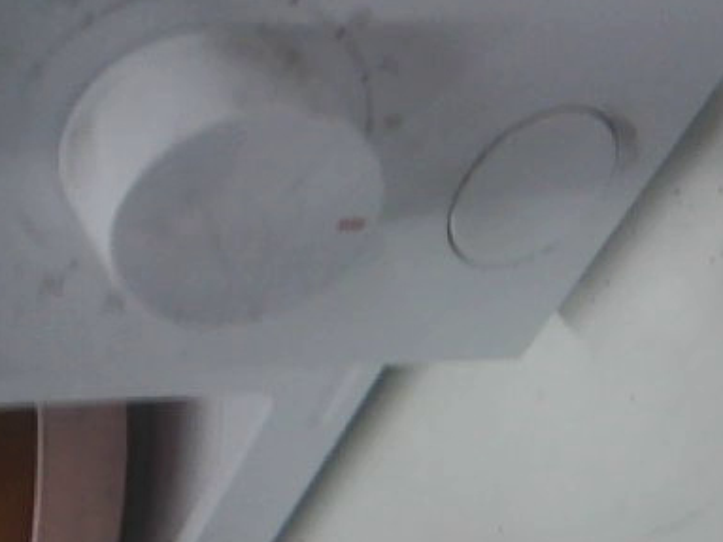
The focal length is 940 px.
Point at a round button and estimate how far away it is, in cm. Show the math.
Position in the image: (535, 184)
Edges: (465, 257), (603, 119)
Span in the image = √((603 − 465)² + (257 − 119)²) = 195 px
Actual span ≈ 3.4 cm
Depth = focal length × actual span / span in the image = 940 × 3.4 / 195 = 16.4 cm
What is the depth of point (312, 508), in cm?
31.0
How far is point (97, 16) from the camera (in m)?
0.11
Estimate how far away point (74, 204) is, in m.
0.12
